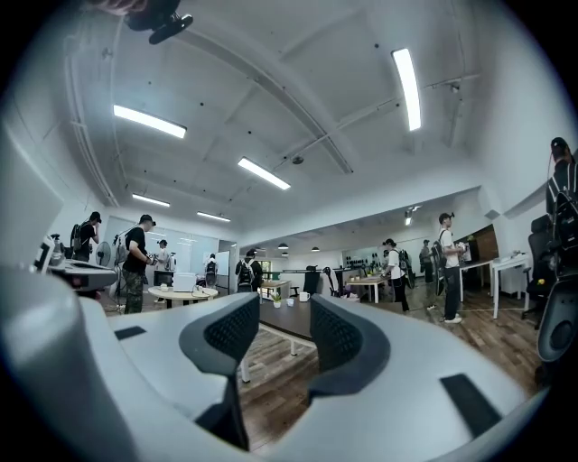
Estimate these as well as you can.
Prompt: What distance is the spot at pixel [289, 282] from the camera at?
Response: 375.3 centimeters

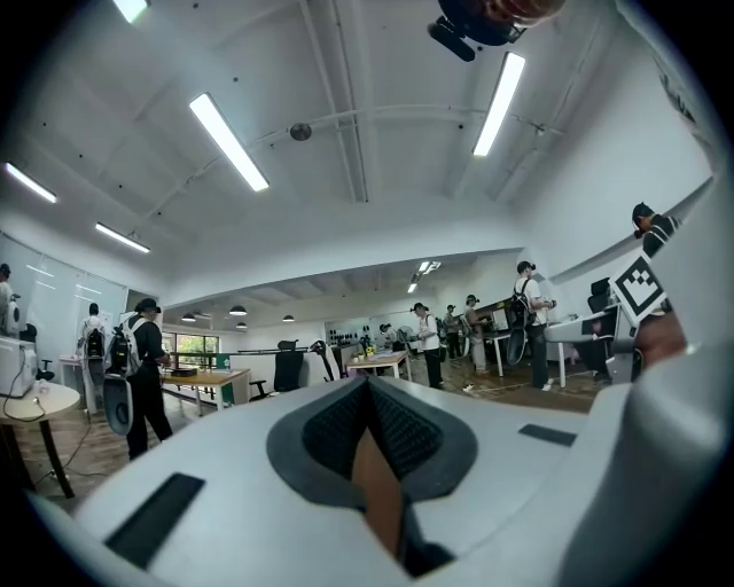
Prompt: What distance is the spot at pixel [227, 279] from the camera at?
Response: 283.5 centimeters

